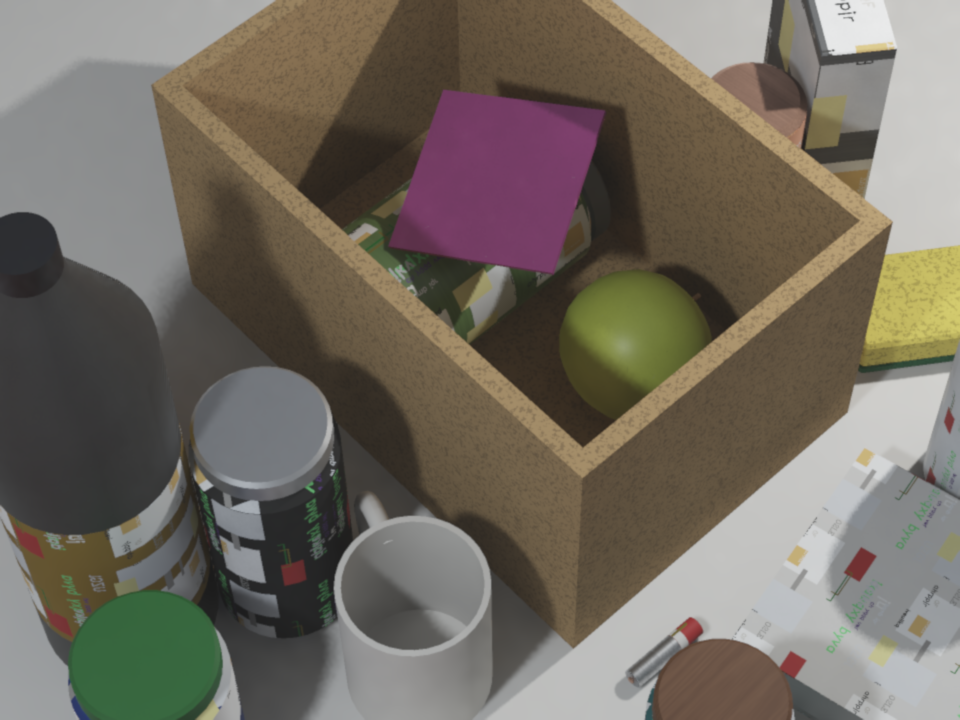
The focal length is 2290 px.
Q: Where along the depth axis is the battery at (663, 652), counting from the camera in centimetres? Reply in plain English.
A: Maybe 112.0 cm.
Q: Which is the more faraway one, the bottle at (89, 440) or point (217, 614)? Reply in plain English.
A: That's point (217, 614).
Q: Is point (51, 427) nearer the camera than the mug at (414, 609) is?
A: Yes.
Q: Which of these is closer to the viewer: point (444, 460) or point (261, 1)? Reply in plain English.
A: Closer: point (444, 460)
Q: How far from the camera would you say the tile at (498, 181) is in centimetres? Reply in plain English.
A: That's 114.5 cm.
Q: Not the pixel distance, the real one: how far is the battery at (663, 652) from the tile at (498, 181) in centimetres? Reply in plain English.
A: Roughly 24.7 cm in a straight line.
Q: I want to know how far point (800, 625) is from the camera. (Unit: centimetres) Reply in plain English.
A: Depth: 110.4 cm.
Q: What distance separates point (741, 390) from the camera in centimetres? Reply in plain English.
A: I'd say 106.3 cm.
